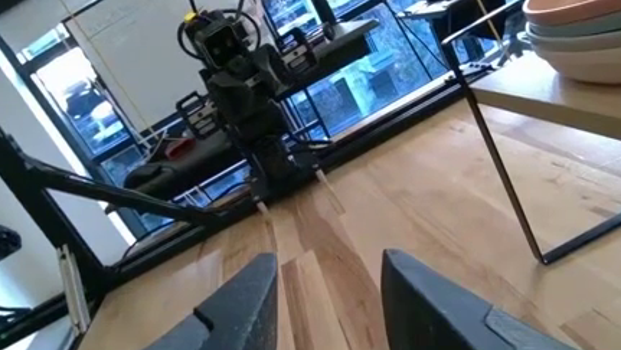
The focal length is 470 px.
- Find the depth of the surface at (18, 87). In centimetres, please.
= 346.3
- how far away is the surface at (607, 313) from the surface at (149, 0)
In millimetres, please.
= 3420
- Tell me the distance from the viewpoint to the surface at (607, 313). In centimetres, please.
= 29.3
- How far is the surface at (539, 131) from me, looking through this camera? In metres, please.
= 0.546
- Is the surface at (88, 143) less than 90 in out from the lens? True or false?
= False
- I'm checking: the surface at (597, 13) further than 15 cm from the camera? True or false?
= True
